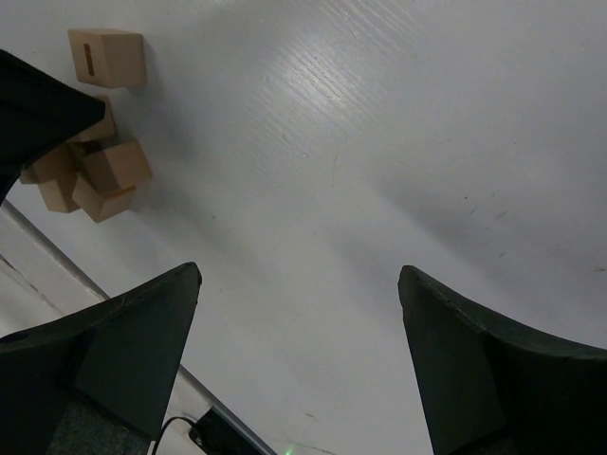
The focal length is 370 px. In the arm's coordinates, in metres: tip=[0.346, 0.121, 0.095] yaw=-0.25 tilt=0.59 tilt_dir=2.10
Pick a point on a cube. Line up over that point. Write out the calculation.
Cube: pixel (108, 57)
Spot straight below the gripper: (364, 198)
Error right in the image: about -0.154 m
Error up in the image: about 0.075 m
Image right, in the arm's axes = (cos(yaw), sin(yaw)) = (cos(-0.25), sin(-0.25)) = (0.969, -0.247)
Image up, in the arm's axes = (-sin(yaw), cos(yaw)) = (0.247, 0.969)
Move = error right * image right + error up * image up = -0.154 * (0.969, -0.247) + 0.075 * (0.247, 0.969) = (-0.131, 0.111) m
Goal = tip + move = (0.346, 0.121) + (-0.131, 0.111) = (0.215, 0.232) m
Distance to move = sqrt((-0.131)^2 + 0.111^2) = 0.172 m
Lined up to begin with (within 0.02 m)? 0.172 >= 0.02, so no
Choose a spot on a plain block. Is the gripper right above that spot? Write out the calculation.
Plain block: pixel (100, 208)
Spot straight below the gripper: (364, 198)
Error right in the image: about -0.201 m
Error up in the image: about -0.032 m
Image right, in the arm's axes = (cos(yaw), sin(yaw)) = (cos(-0.25), sin(-0.25)) = (0.969, -0.247)
Image up, in the arm's axes = (-sin(yaw), cos(yaw)) = (0.247, 0.969)
Move = error right * image right + error up * image up = -0.201 * (0.969, -0.247) + (-0.032) * (0.247, 0.969) = (-0.203, 0.019) m
Goal = tip + move = (0.346, 0.121) + (-0.203, 0.019) = (0.143, 0.140) m
Distance to move = sqrt((-0.203)^2 + 0.019^2) = 0.204 m
Lined up (within 0.02 m)? 0.204 >= 0.02, so no
